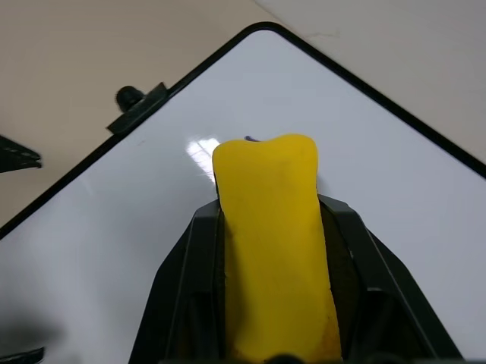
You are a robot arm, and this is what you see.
To drop the glossy white rectangular whiteboard at (80, 263) out of the shot soonest, which way should the camera pan, right or left? Answer: right
Hit the glossy white rectangular whiteboard at (80, 263) sideways toward the nearest side edge of the frame. Which way is that, left or right? Answer: left
